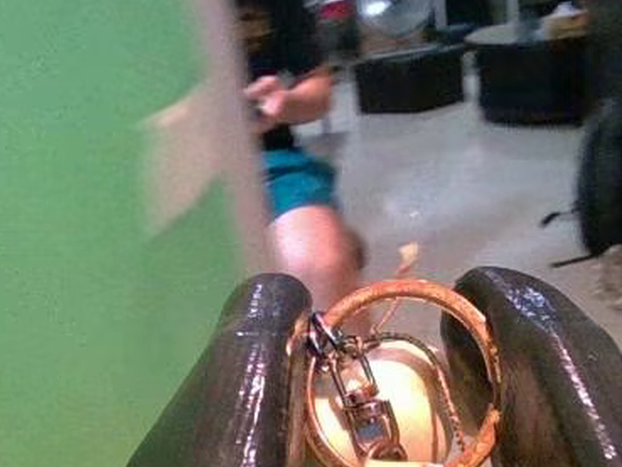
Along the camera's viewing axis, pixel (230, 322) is 83 mm out.
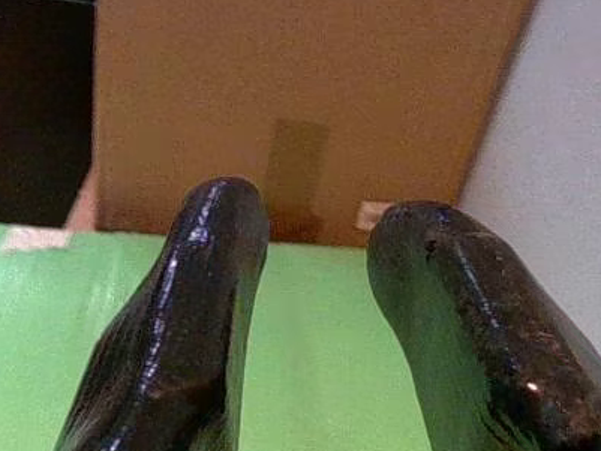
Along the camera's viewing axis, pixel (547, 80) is 452 mm out.
